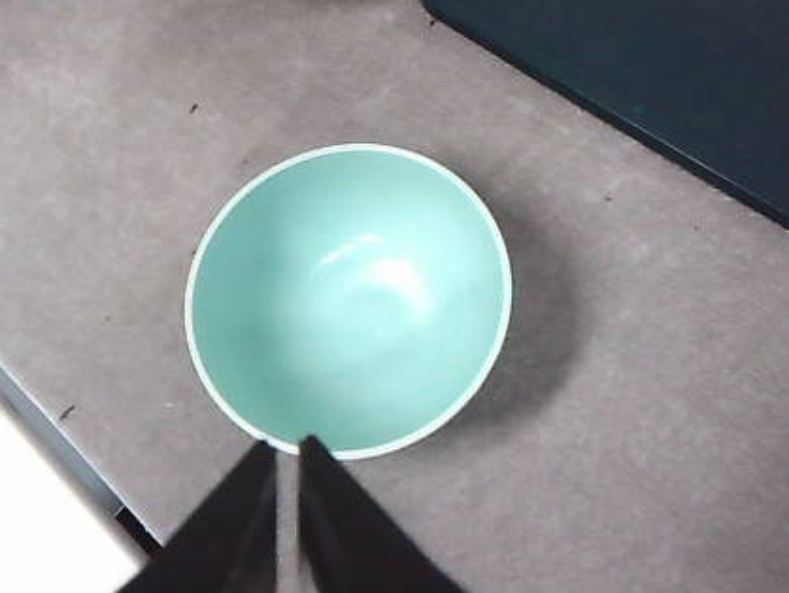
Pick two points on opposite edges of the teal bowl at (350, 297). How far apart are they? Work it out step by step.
Actual size ~ 12.4 cm
Opposite edges: (189, 275), (508, 323)
Apparent size = sqrt((508 - 189)**2 + (323 - 275)**2) = 323 px
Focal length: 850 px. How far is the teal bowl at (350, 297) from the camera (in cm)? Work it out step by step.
Distance from the camera = focal length * actual size / apparent size = 850 * 12.4 / 323 = 32.6 cm
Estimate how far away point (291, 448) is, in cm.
31.2
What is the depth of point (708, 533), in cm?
29.6
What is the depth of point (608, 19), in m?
0.371
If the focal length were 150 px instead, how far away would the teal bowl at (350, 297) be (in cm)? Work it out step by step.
Distance from the camera = focal length * actual size / apparent size = 150 * 12.4 / 323 = 5.8 cm
